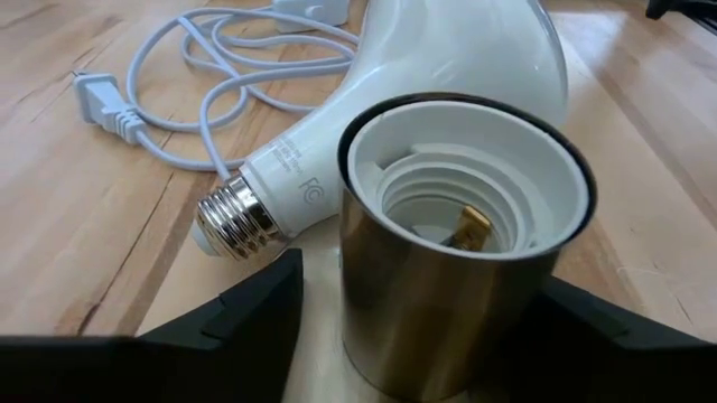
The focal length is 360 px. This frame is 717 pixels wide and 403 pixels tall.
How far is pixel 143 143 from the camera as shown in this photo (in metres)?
0.178

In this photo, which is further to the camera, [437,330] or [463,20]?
[463,20]

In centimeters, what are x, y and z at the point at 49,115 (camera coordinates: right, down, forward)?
(-17.0, -4.9, 19.6)

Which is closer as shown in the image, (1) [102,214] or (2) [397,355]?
(2) [397,355]

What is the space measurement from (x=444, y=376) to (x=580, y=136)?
0.176 metres

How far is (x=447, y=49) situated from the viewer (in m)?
0.114

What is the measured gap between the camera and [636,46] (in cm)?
30.4

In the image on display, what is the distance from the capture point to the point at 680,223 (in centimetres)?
15.8

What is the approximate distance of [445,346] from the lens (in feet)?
0.255

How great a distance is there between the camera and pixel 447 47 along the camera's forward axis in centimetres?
11.4

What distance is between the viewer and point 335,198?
0.119m

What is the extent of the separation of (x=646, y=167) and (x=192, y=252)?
222mm

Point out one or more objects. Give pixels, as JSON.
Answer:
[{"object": "brass socket", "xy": [454, 240]}]

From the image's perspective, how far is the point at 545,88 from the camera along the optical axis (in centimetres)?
11.7

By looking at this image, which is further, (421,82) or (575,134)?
(575,134)

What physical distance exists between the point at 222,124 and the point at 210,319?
156mm

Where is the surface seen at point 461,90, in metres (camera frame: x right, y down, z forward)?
(0.032, -0.036, 0.115)

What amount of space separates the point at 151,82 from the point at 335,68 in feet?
0.383
